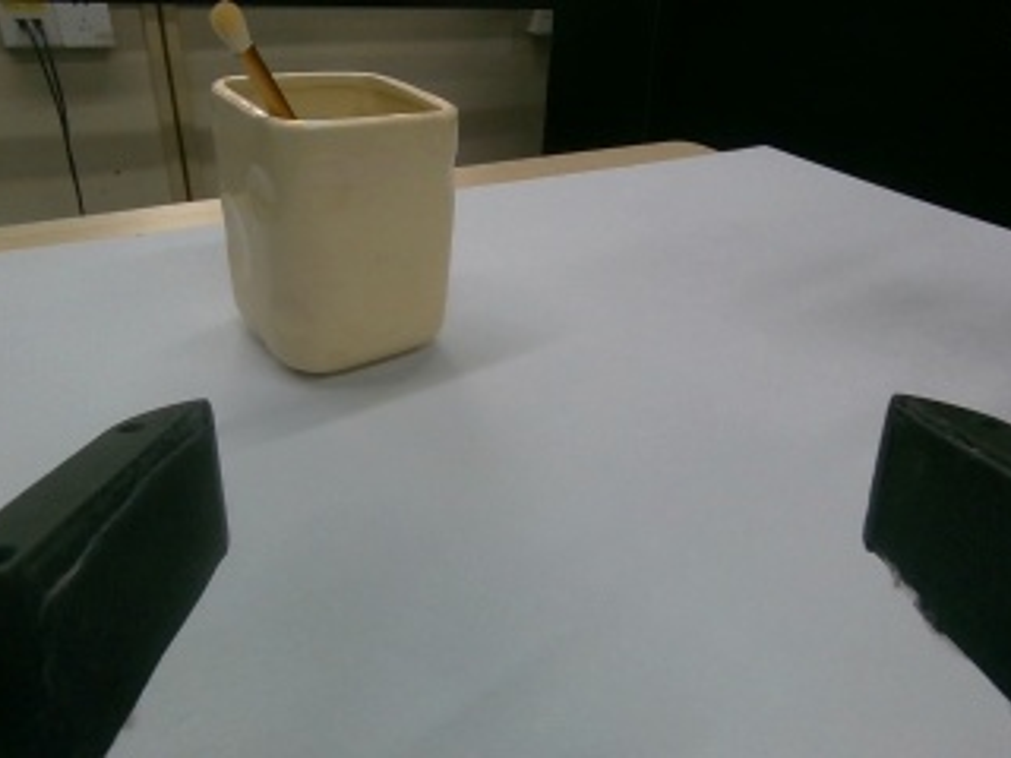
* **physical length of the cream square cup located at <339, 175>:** 5.4 in
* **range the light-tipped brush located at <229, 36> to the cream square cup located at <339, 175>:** 2.2 in
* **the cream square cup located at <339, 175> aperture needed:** 3.8 in
